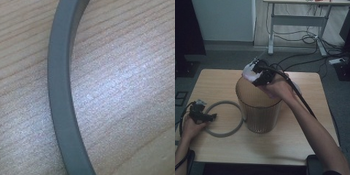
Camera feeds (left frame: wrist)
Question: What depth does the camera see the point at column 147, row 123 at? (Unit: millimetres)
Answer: 98 millimetres

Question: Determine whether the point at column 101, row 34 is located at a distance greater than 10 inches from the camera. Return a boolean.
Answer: false

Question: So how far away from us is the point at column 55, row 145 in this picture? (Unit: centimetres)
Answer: 9.2 centimetres

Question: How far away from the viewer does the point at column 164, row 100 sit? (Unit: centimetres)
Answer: 10.2 centimetres

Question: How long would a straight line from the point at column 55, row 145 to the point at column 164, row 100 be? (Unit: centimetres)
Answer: 4.9 centimetres

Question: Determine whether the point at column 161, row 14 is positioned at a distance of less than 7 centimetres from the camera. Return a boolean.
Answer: false

